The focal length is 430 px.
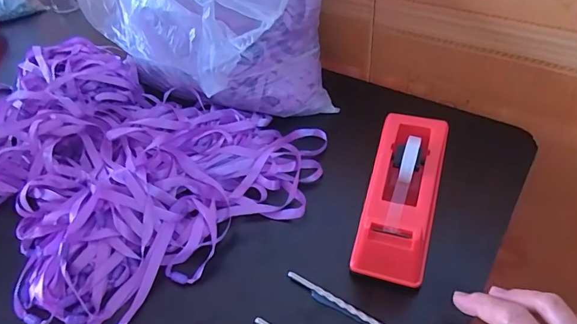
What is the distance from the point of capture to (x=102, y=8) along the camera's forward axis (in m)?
0.51

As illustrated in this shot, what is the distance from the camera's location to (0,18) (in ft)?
2.67

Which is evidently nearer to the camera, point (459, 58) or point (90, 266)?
point (90, 266)

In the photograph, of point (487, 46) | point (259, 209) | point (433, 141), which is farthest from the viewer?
point (487, 46)

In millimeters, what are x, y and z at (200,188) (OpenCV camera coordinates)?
(-92, 27, 444)

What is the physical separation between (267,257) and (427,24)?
33.0cm

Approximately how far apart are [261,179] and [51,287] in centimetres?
21.2

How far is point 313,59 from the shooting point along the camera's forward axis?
536mm

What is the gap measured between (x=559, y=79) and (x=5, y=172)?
618mm

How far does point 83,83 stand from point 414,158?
0.40 metres

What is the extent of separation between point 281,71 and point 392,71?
167mm

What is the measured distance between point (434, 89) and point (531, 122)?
0.12 metres

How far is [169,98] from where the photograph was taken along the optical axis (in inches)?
21.09

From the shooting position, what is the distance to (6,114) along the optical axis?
504 mm

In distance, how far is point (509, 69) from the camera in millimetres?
485

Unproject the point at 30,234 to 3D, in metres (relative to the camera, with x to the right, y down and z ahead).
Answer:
(-0.249, 0.070, 0.412)

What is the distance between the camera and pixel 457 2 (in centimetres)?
46.6

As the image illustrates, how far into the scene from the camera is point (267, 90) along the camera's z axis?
50.7 cm

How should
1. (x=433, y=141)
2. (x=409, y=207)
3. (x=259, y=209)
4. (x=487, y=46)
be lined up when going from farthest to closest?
(x=487, y=46) > (x=259, y=209) > (x=433, y=141) > (x=409, y=207)

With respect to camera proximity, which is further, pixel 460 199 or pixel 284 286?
pixel 460 199

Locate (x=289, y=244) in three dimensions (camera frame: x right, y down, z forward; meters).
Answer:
(0.001, 0.080, 0.416)

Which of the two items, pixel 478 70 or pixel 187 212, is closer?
pixel 187 212

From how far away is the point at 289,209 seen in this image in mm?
428
